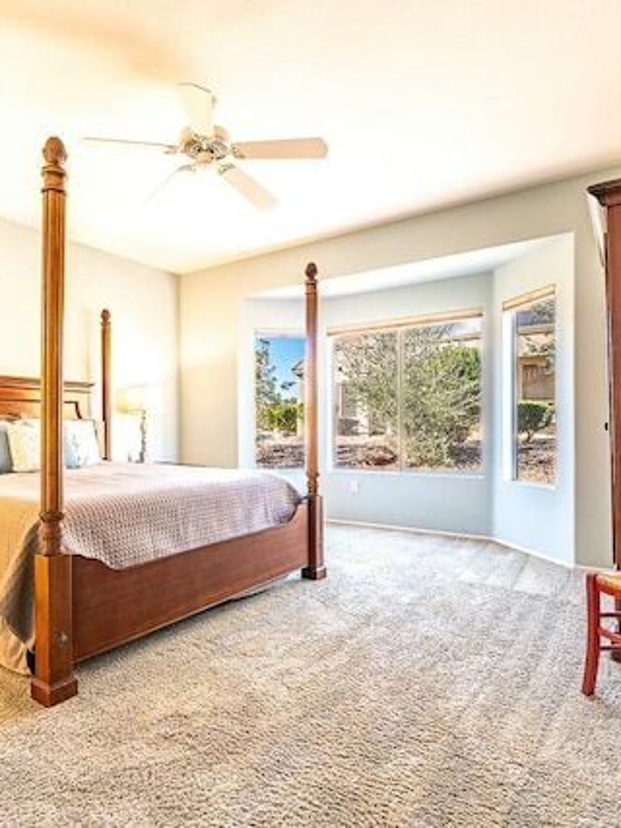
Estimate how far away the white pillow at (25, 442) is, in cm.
371.5
